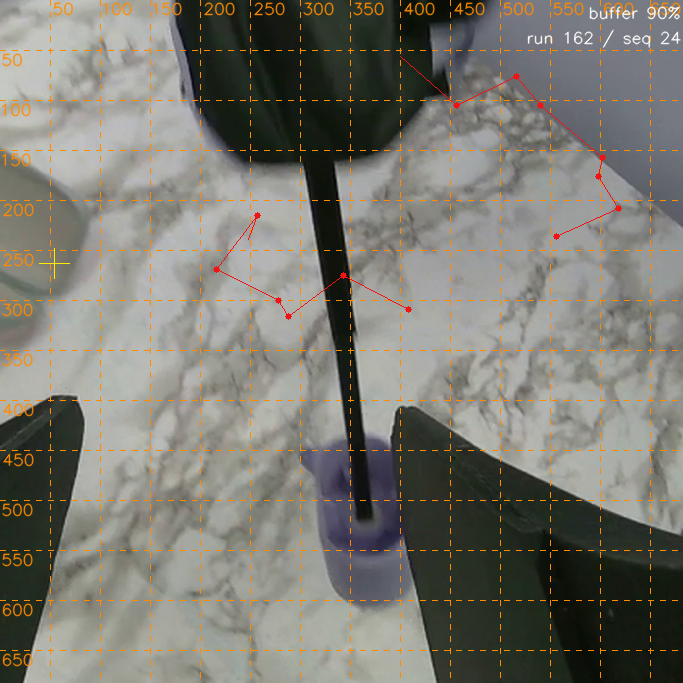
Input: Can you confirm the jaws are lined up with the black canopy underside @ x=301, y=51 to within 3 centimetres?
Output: nope
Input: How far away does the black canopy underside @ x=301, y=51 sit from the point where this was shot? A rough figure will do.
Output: 11 centimetres
